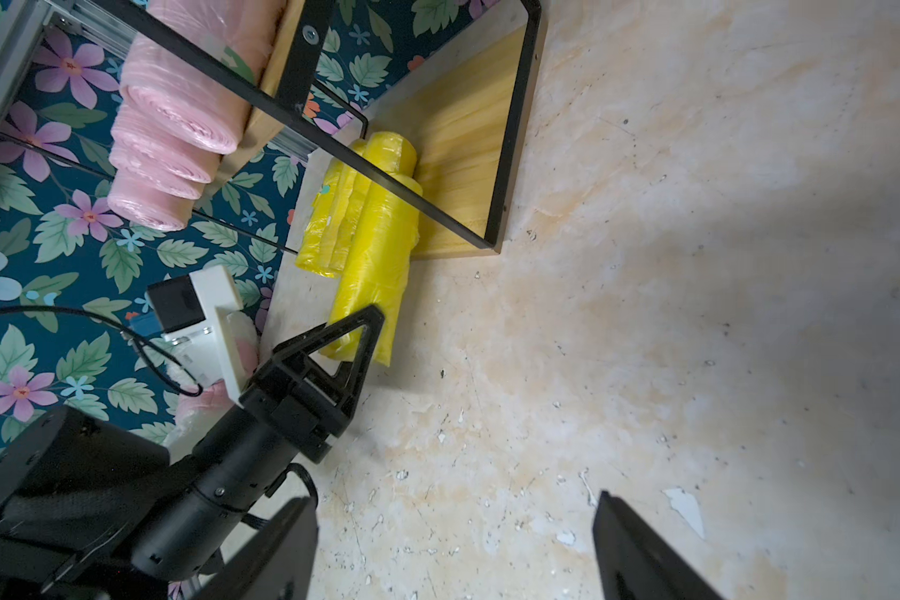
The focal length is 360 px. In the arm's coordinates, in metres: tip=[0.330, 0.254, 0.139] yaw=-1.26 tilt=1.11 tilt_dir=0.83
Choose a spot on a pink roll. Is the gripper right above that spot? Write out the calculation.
Pink roll: at (158, 210)
Where the gripper would land: (630, 504)
Error right in the picture: about -0.238 m
Error up in the picture: about 0.188 m
Picture right, in the arm's axes = (cos(yaw), sin(yaw)) = (cos(-1.26), sin(-1.26)) = (0.306, -0.952)
Picture up, in the arm's axes = (-sin(yaw), cos(yaw)) = (0.952, 0.306)
Move = error right * picture right + error up * picture up = -0.238 * (0.306, -0.952) + 0.188 * (0.952, 0.306) = (0.106, 0.284) m
Target = tip + move = (0.330, 0.254) + (0.106, 0.284) = (0.436, 0.538) m
Distance to move = sqrt(0.106^2 + 0.284^2) = 0.303 m
Lined up (within 0.02 m)? 0.303 >= 0.02, so no
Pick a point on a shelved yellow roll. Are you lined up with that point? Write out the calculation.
Shelved yellow roll: at (308, 255)
Where the gripper would land: (630, 504)
Error right in the picture: about -0.288 m
Error up in the picture: about 0.236 m
Picture right, in the arm's axes = (cos(yaw), sin(yaw)) = (cos(-1.26), sin(-1.26)) = (0.306, -0.952)
Picture up, in the arm's axes = (-sin(yaw), cos(yaw)) = (0.952, 0.306)
Move = error right * picture right + error up * picture up = -0.288 * (0.306, -0.952) + 0.236 * (0.952, 0.306) = (0.137, 0.346) m
Target = tip + move = (0.330, 0.254) + (0.137, 0.346) = (0.467, 0.600) m
Distance to move = sqrt(0.137^2 + 0.346^2) = 0.372 m
Lined up (within 0.02 m)? 0.372 >= 0.02, so no
